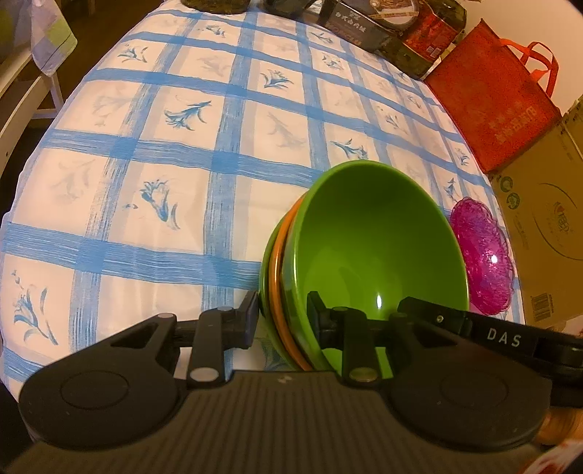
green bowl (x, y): (379, 248)
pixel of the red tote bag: (492, 109)
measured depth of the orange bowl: 12.1 cm
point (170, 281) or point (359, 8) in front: point (170, 281)
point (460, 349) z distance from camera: 6.3 cm
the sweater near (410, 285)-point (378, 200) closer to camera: not in the image
